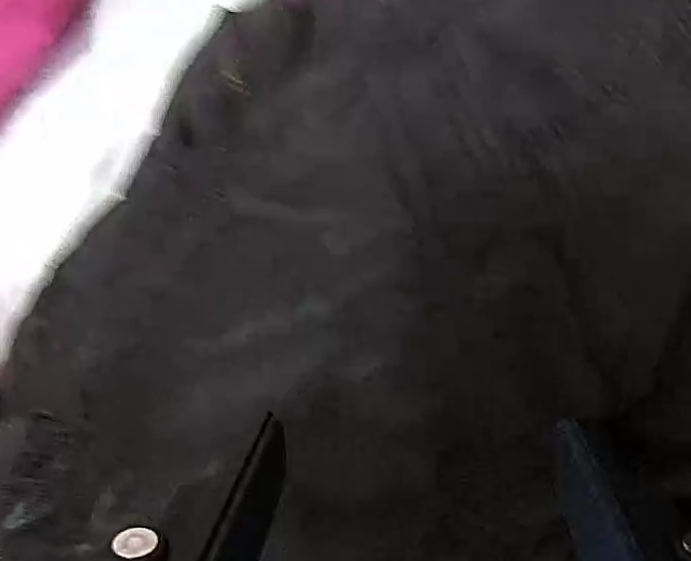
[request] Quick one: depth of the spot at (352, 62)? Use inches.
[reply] 9.6 inches
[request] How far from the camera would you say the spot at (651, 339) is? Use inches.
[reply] 4.5 inches
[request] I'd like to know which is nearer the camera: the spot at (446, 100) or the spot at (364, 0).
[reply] The spot at (446, 100)
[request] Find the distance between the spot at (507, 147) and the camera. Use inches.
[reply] 6.2 inches
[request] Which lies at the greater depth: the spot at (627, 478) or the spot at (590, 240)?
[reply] The spot at (590, 240)
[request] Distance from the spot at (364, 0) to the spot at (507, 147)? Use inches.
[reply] 5.6 inches
